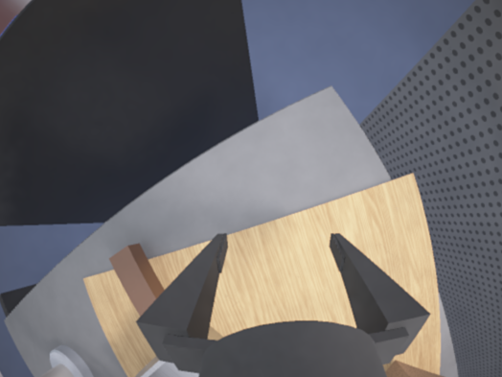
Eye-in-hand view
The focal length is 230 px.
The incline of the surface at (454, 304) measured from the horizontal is 90 degrees.
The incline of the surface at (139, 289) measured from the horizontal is 0 degrees.
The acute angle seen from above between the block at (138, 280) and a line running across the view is 61 degrees.
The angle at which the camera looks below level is 82 degrees.
